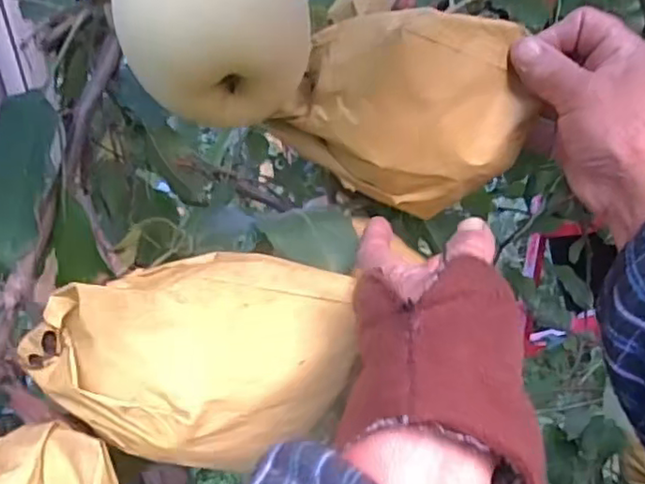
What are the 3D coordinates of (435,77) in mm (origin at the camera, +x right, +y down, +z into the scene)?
(54, -77, 299)

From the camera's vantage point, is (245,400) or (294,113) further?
(294,113)

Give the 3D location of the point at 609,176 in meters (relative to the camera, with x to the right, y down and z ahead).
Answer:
(0.131, -0.030, 0.280)

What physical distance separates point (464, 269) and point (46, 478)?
6.90 inches

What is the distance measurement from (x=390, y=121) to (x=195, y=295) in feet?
0.414

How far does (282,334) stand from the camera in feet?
0.859

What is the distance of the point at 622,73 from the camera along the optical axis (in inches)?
11.45

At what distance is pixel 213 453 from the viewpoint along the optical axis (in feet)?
0.857

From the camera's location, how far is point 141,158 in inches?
24.93

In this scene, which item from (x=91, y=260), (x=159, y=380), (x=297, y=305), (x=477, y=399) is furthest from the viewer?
(x=91, y=260)

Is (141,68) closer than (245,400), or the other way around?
(245,400)

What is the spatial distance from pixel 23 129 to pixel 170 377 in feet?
0.448

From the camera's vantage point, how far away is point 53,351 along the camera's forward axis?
0.849 ft

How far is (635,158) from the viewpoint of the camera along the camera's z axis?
10.64 inches

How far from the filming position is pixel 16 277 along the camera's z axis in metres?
0.284

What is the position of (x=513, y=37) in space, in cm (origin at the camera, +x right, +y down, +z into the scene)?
(9.7, -10.3, 32.0)

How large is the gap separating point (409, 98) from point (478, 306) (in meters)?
0.125

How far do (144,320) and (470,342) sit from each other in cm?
12.0

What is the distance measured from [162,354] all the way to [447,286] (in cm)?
10.9

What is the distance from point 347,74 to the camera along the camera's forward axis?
0.987 feet

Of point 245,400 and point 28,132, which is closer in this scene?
point 245,400

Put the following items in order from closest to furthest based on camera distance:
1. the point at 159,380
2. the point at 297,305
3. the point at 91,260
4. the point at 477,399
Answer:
the point at 477,399, the point at 159,380, the point at 297,305, the point at 91,260

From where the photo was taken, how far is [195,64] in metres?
0.263
